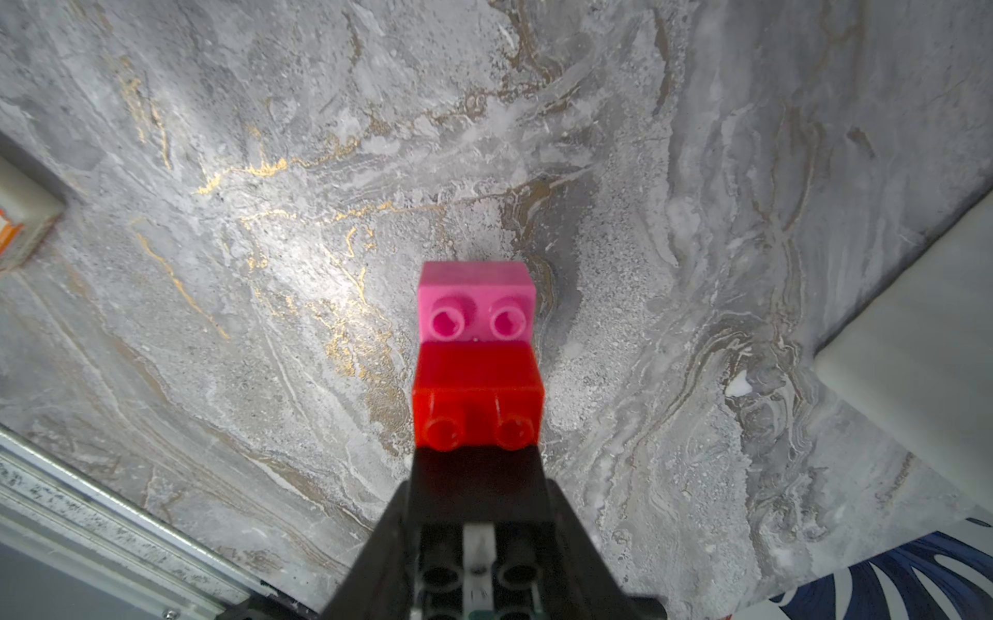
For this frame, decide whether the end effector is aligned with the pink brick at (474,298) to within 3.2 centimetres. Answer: No.
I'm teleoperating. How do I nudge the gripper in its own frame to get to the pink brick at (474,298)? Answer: 0.3 centimetres to the left, 4.4 centimetres up, 2.8 centimetres forward.
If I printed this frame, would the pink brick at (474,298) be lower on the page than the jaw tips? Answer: No.
